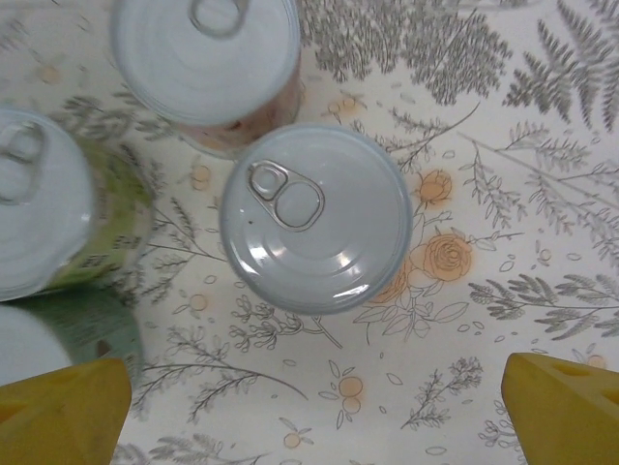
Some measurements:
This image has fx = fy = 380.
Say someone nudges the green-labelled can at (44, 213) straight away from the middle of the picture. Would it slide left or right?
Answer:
Left.
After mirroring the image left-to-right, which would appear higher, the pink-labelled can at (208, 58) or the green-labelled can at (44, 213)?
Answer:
The pink-labelled can.
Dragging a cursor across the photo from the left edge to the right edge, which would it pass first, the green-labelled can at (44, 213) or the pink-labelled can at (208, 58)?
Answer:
The green-labelled can.
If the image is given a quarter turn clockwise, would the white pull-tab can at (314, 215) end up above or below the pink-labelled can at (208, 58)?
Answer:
Below.
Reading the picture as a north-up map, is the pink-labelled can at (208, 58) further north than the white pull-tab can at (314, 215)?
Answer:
Yes.
